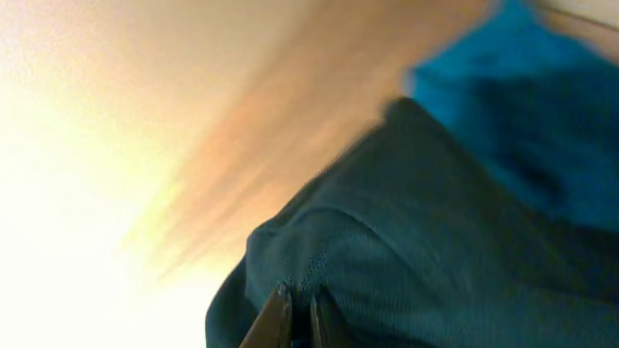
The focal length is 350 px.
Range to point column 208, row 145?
around 50.9 cm
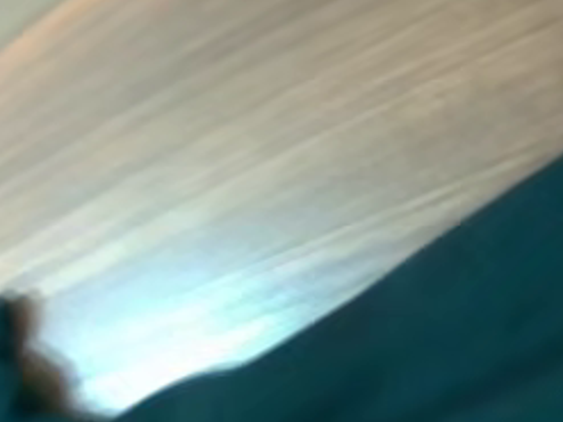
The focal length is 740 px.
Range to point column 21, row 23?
around 46.4 cm
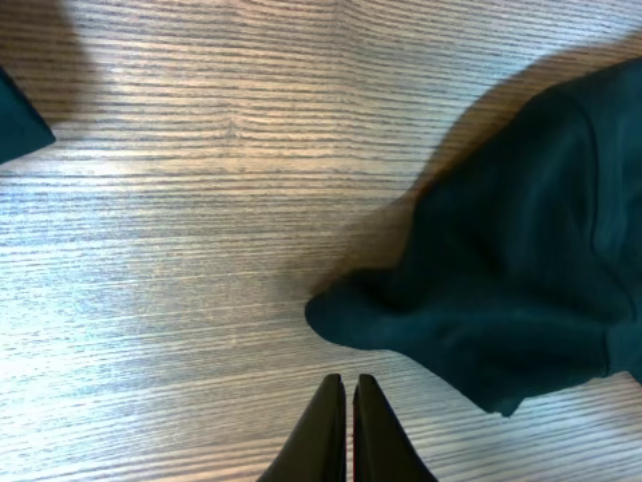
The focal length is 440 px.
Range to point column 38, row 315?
around 16.2 cm
